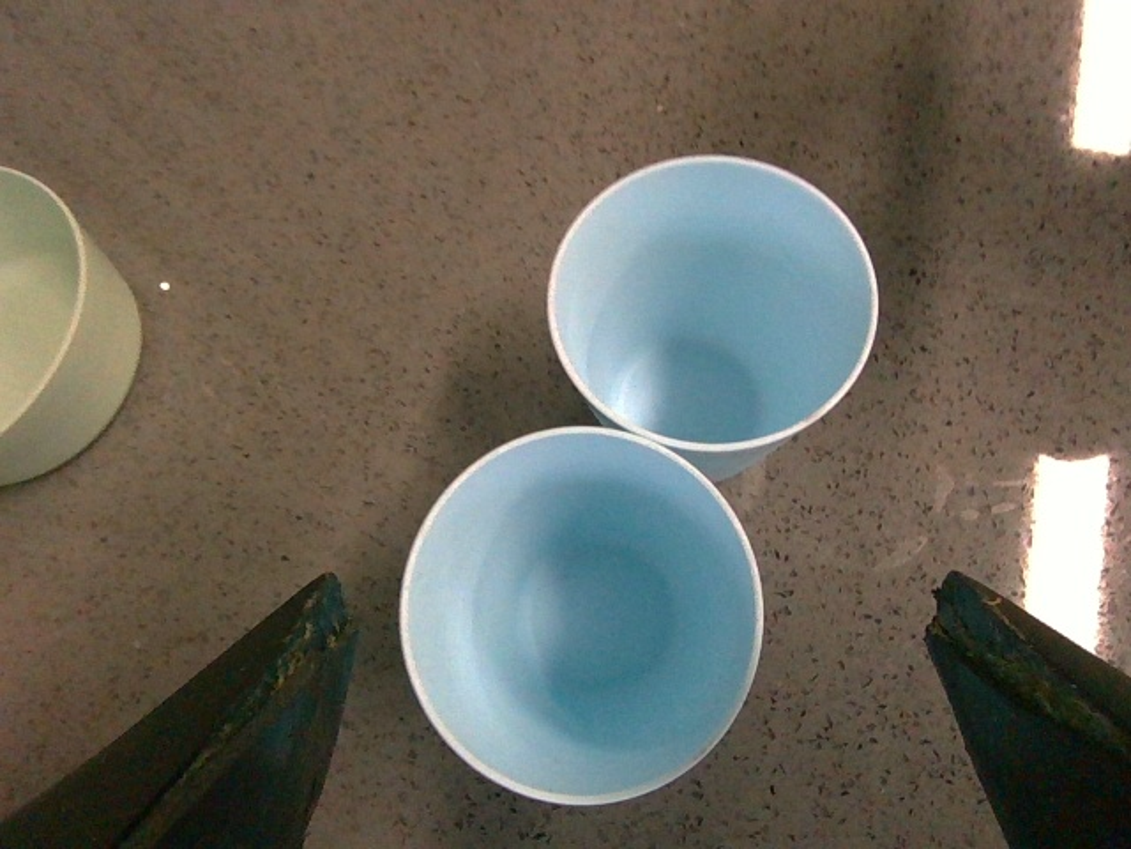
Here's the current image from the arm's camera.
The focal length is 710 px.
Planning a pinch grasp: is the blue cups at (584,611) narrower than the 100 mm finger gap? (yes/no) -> Yes
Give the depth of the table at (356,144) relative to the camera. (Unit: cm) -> 28.8 cm
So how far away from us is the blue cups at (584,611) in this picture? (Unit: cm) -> 22.5 cm
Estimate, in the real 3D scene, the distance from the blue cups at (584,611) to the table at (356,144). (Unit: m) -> 0.208 m
